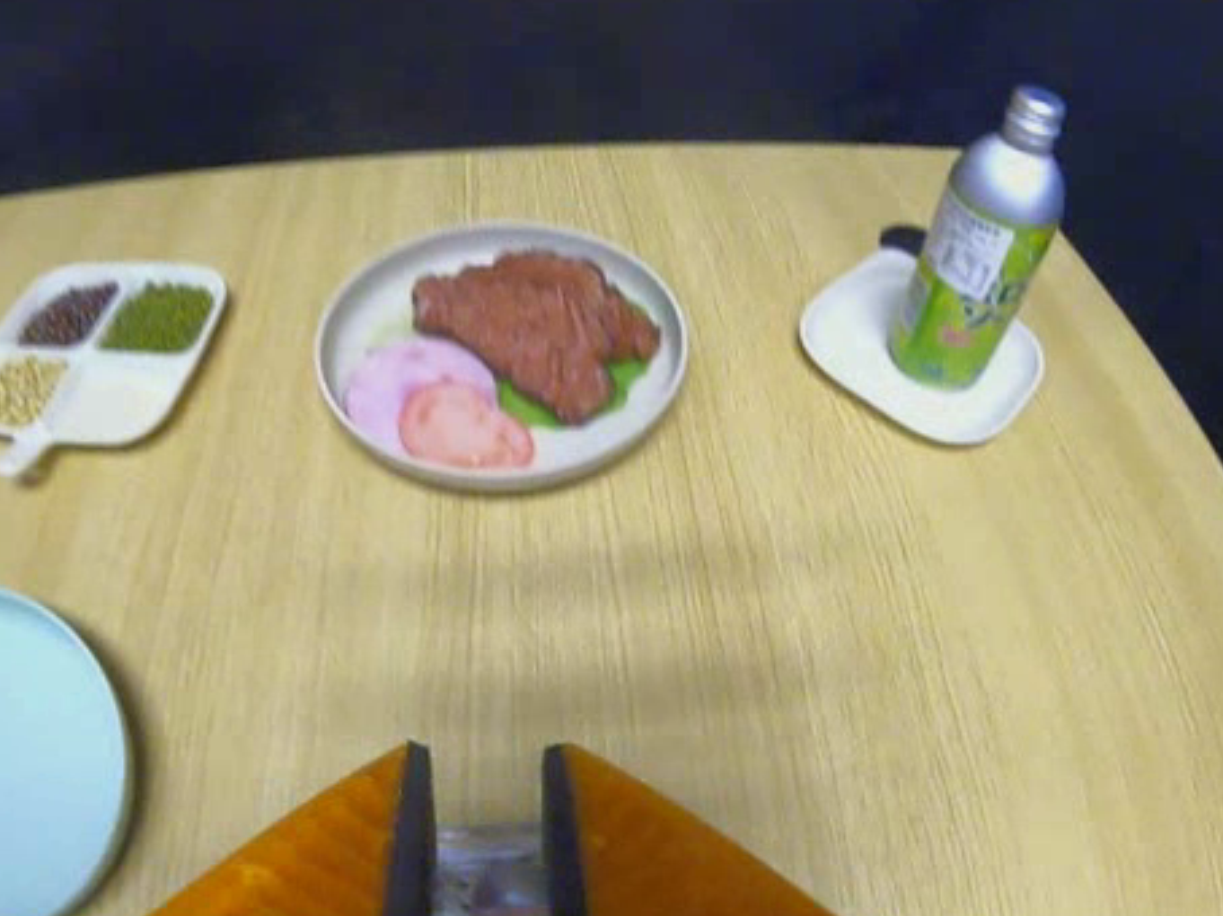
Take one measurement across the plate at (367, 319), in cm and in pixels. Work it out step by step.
Actual size ≈ 20.7 cm
Edges: (316, 356), (685, 356)
Apparent size = 685 - 316 = 369 px
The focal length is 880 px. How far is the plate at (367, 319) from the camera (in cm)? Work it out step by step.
Distance = focal length * actual size / apparent size = 880 * 20.7 / 369 = 49.4 cm
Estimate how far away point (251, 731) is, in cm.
34.6
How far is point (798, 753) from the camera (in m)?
0.32
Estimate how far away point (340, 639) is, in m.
0.38
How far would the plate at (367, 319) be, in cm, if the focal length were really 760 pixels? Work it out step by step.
Distance = focal length * actual size / apparent size = 760 * 20.7 / 369 = 42.6 cm
